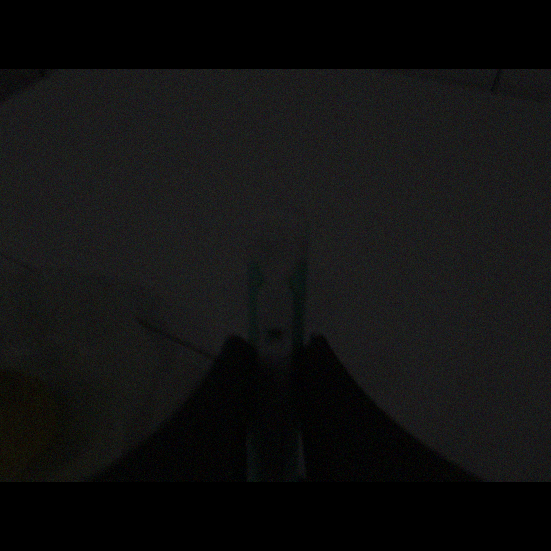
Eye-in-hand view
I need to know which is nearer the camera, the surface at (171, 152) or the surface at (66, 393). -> The nearer one is the surface at (66, 393).
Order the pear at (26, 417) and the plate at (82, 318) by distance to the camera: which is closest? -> Closer: the pear
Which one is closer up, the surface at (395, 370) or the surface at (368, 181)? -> Looks like the surface at (395, 370).
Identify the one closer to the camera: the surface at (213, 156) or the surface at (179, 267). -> Going with the surface at (179, 267).
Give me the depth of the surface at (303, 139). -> Roughly 0.578 m from the viewpoint.
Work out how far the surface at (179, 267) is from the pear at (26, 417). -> Roughly 0.194 m in a straight line.
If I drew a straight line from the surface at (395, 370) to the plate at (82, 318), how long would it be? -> Just about 0.270 m.
